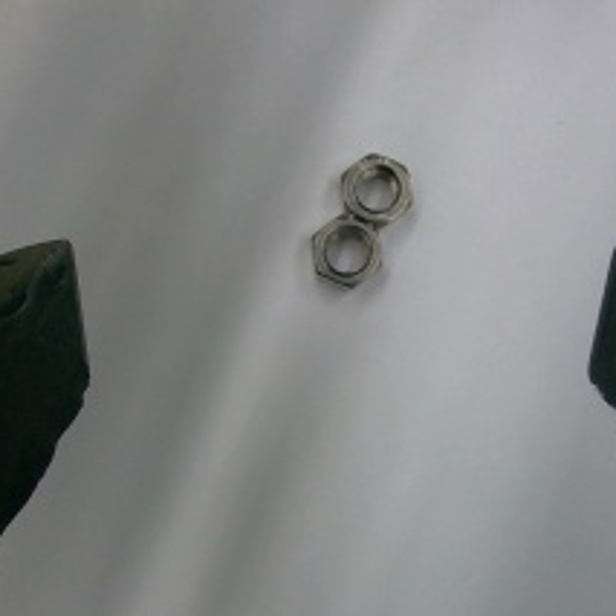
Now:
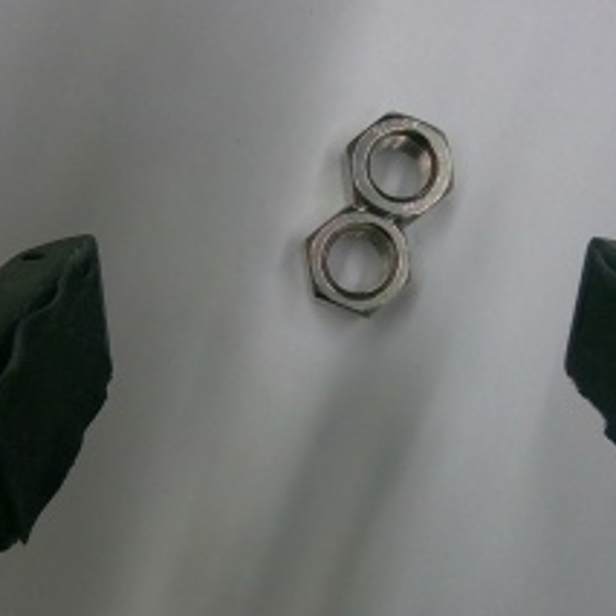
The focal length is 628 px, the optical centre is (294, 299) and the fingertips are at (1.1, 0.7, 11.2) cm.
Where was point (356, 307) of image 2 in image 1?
[345, 281]
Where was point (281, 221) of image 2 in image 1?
[296, 222]
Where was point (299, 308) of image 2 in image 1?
[307, 283]
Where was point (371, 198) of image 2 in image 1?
[356, 210]
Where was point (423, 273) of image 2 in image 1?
[393, 261]
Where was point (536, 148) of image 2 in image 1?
[473, 178]
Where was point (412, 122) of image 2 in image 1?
[384, 160]
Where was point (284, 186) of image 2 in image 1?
[297, 199]
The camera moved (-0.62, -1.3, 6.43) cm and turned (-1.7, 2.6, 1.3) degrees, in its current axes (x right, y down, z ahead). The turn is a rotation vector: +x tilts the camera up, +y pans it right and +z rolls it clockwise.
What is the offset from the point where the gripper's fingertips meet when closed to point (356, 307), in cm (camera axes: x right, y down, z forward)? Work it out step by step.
In image 1: (345, 281)
Lens distortion: small
With the camera's turn undone = (345, 281) rotated by (1.7, -2.6, -1.3) degrees = (316, 262)
Parallax in y = 262 − 307 = -45 px
Pixels from centre = 262 − 299 = -37 px
Depth = (focal length × move down − pixels from centre × move ahead) ÷ parallax = (628 × (-1.3) − (-37) × 6.43) ÷ (-45) = (-816.4 − (-237.91)) ÷ (-45) = -578.49 ÷ (-45) = 12.9 cm
Right of the camera = (x − centre x) × depth ÷ focal length = (356 − 294) × 12.9 ÷ 628 = 1.3 cm
Down from the camera = (y − centre y) × depth ÷ focal length = (307 − 299) × 12.9 ÷ 628 = 0.2 cm
Offset = (right, down, depth) − fingertips = (1.3, 0.2, 12.9) − (1.1, 0.7, 11.2) = (0.2, -0.5, 1.7) cm
Between the fingers? no
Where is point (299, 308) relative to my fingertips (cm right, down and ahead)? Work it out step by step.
In image 1: (307, 283)
Lens distortion: small
With the camera's turn undone = (307, 283) rotated by (1.7, -2.6, -1.3) degrees = (278, 264)
Parallax in y = 264 − 308 = -44 px
Pixels from centre = 264 − 299 = -35 px
Depth = (focal length × move down − pixels from centre × move ahead) ÷ parallax = (628 × (-1.3) − (-35) × 6.43) ÷ (-44) = (-816.4 − (-225.05)) ÷ (-44) = -591.35 ÷ (-44) = 13.4 cm
Right of the camera = (x − centre x) × depth ÷ focal length = (299 − 294) × 13.4 ÷ 628 = 0.1 cm
Down from the camera = (y − centre y) × depth ÷ focal length = (308 − 299) × 13.4 ÷ 628 = 0.2 cm
Offset = (right, down, depth) − fingertips = (0.1, 0.2, 13.4) − (1.1, 0.7, 11.2) = (-1.0, -0.5, 2.2) cm
Between the fingers? no
